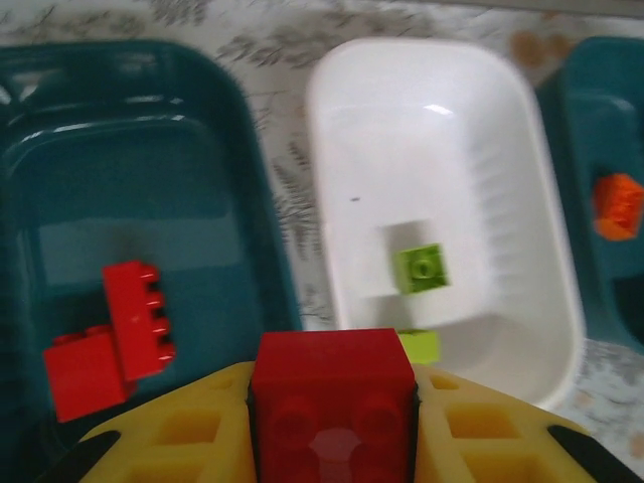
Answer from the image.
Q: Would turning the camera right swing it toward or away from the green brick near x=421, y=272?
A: toward
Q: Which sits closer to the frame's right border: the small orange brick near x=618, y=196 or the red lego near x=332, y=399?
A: the small orange brick
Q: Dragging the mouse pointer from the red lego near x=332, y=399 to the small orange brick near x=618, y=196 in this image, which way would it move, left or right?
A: right
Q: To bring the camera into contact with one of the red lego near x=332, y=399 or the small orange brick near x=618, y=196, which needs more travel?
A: the small orange brick
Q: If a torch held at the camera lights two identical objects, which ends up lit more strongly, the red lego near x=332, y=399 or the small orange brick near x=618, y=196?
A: the red lego
